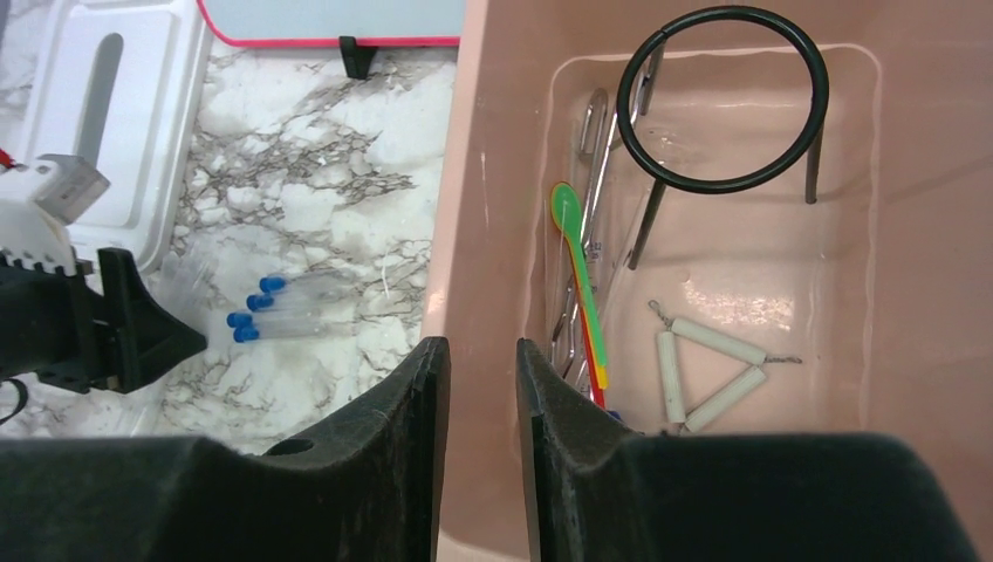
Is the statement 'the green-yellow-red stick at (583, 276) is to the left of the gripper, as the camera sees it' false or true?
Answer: false
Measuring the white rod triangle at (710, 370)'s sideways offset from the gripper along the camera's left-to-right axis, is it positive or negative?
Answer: positive
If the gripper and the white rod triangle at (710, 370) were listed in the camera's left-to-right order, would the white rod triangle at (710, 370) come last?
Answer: yes
